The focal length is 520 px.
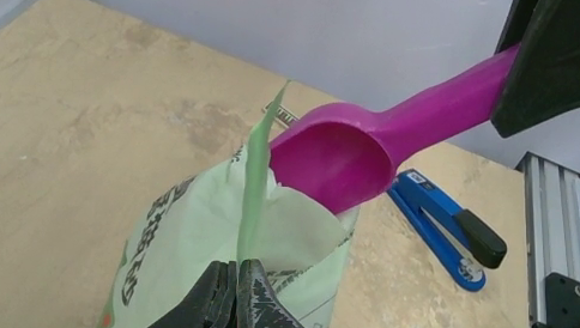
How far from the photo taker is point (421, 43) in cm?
66.8

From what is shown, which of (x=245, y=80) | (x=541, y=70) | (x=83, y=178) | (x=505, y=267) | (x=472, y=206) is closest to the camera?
(x=541, y=70)

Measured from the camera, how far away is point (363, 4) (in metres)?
0.654

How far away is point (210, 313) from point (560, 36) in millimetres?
179

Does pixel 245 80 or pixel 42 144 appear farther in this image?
pixel 245 80

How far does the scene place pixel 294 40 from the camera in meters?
0.714

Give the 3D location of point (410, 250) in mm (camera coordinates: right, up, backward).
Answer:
(132, -96, -573)

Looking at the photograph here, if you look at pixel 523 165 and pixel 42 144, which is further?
pixel 523 165

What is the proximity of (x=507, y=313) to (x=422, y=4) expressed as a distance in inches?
14.51

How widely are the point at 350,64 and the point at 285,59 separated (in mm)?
92

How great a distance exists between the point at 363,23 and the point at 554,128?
293mm

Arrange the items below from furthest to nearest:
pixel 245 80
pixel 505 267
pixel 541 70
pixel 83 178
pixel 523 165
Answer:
pixel 523 165
pixel 245 80
pixel 505 267
pixel 83 178
pixel 541 70

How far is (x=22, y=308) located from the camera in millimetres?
417

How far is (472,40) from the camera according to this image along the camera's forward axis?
649 mm

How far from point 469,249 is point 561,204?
22.5cm

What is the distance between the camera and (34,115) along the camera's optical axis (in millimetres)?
557

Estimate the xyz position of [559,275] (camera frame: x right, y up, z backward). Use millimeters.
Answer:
(306, -128, -594)

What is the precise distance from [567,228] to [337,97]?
346 millimetres

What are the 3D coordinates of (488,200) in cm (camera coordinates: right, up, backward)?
(25.1, -4.7, -66.4)

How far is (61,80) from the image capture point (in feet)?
1.979

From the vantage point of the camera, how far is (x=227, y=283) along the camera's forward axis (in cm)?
11.9

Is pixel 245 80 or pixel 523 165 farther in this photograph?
pixel 523 165

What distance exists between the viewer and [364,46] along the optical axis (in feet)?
2.267
